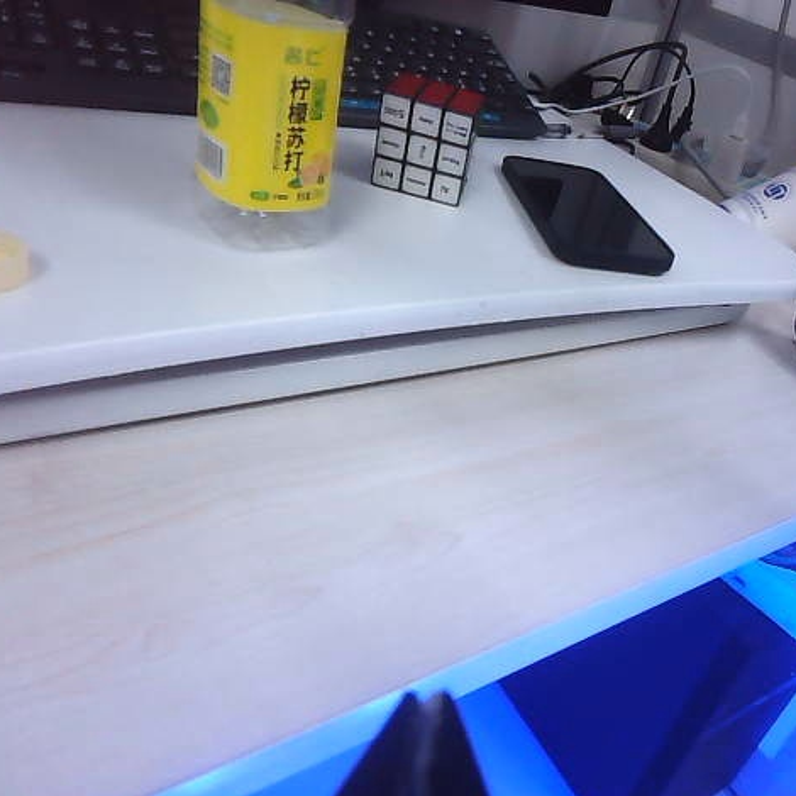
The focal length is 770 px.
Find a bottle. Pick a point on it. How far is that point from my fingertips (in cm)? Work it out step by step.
Where the fingertips would meet: at (431, 716), depth ≈ 9.5 cm
Bottle: at (273, 55), depth ≈ 32.9 cm
Ahead = object depth − fingertip depth = 32.9 − 9.5 = 23.4 cm
Right of the fingertips ≈ -9.0 cm
Down from the fingertips ≈ -18.9 cm
Total distance = √(ahead² + right² + down²) = √(23.4² + (-9.0)² + (-18.9)²) = 31.4 cm
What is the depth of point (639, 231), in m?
0.51
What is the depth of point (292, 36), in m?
0.33
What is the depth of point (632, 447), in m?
0.43
